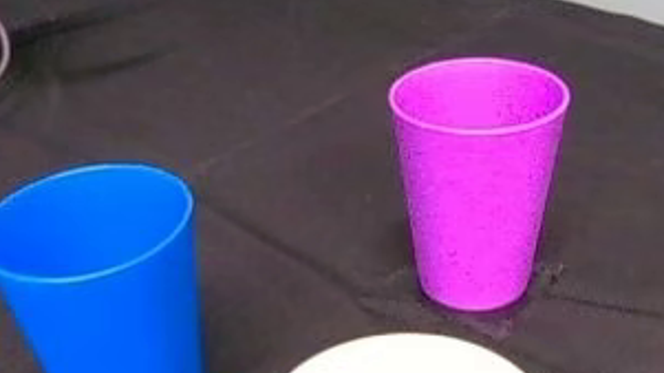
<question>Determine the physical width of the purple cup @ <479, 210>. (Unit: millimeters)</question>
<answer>About 52 millimetres</answer>
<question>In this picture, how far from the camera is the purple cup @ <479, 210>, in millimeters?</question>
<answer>About 306 millimetres</answer>
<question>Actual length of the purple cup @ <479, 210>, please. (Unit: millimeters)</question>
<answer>About 97 millimetres</answer>
